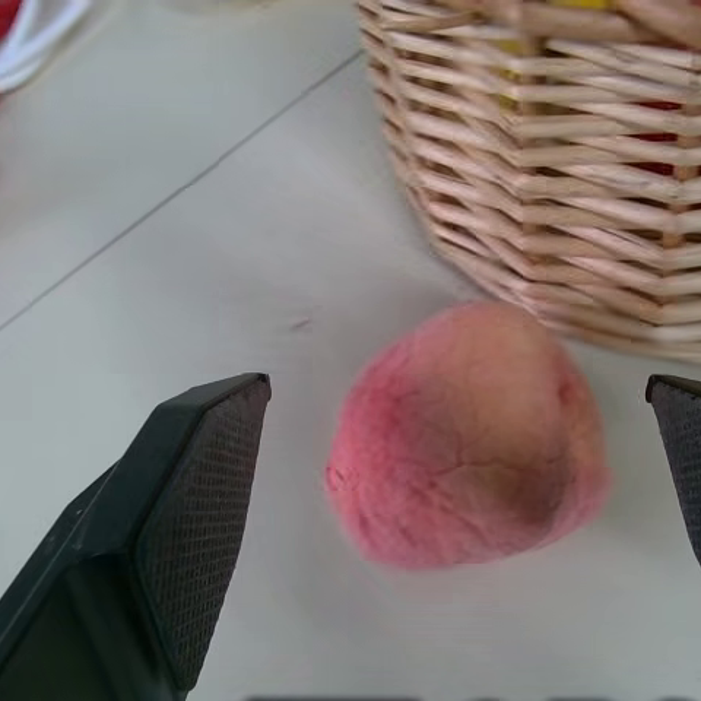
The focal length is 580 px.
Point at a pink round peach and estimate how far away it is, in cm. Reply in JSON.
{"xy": [469, 434], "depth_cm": 11.5}
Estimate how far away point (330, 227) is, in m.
0.212
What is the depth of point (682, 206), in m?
0.110
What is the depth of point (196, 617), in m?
0.071
